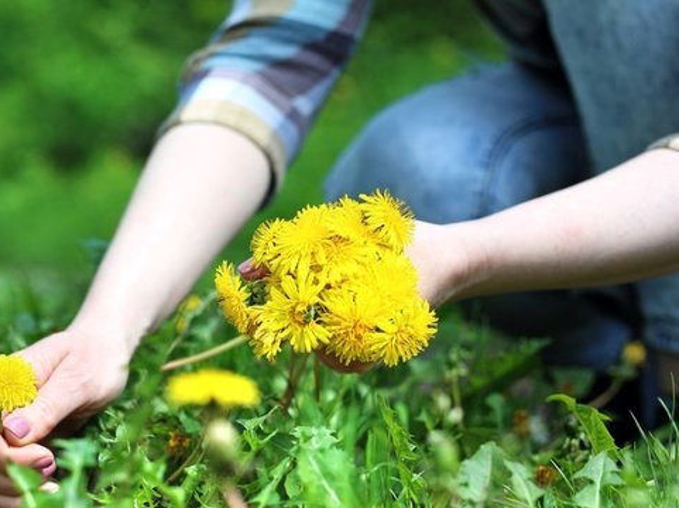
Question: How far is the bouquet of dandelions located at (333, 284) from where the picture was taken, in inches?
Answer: 40.3 inches

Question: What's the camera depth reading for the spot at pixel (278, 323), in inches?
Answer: 40.6 inches

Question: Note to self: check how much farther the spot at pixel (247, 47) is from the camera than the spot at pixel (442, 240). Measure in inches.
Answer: 15.4 inches

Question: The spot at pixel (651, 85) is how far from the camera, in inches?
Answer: 55.8 inches

